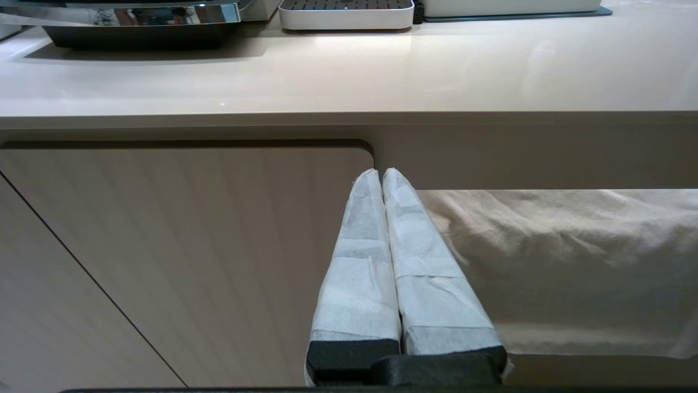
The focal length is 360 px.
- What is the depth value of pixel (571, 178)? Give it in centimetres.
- The camera is 39.9 cm from pixel (571, 178).
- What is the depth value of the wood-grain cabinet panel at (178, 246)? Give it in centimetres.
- The camera is 46.6 cm from the wood-grain cabinet panel at (178, 246).
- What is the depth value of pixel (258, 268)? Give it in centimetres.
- The camera is 49.4 cm from pixel (258, 268).
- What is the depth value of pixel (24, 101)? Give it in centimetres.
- The camera is 37.1 cm from pixel (24, 101).
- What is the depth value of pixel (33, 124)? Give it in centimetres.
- The camera is 35.5 cm from pixel (33, 124).
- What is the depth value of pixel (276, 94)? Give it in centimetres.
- The camera is 37.0 cm from pixel (276, 94).
